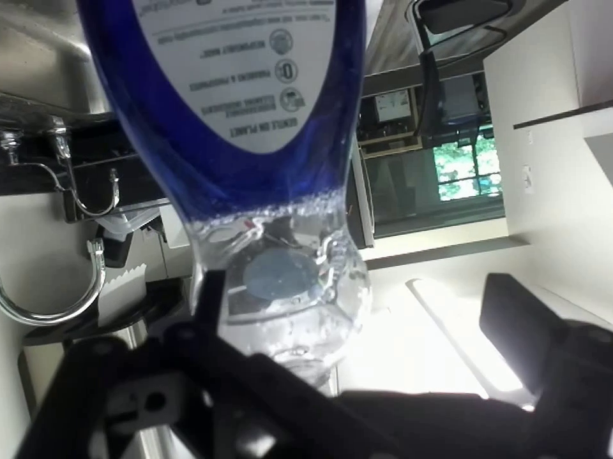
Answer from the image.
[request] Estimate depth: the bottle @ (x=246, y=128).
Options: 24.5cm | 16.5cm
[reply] 16.5cm
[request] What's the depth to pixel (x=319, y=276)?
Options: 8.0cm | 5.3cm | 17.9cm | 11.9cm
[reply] 17.9cm
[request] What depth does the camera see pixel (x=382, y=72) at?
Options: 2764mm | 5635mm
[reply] 5635mm
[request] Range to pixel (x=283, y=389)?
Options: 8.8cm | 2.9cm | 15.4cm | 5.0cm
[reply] 8.8cm
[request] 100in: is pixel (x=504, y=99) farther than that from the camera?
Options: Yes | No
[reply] Yes
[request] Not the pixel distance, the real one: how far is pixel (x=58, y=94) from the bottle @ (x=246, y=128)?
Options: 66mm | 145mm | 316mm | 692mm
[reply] 692mm
